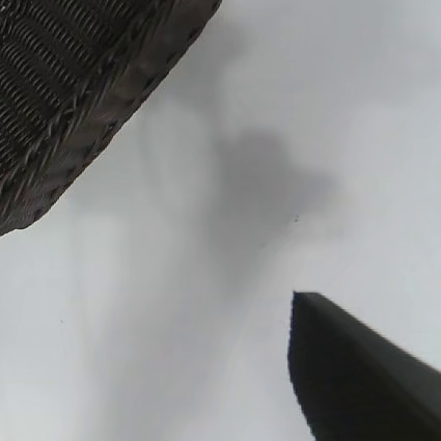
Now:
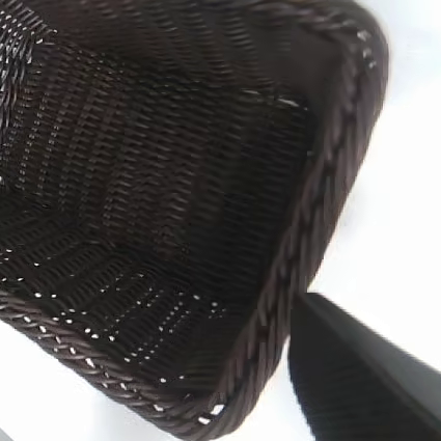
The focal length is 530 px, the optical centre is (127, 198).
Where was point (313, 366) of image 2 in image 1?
on the gripper
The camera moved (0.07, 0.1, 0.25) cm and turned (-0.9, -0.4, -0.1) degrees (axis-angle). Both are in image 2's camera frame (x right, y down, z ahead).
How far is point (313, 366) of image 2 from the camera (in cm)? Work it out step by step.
Match in image 1: it moves with the camera, so can't triangulate
Depth ~ 10.8 cm
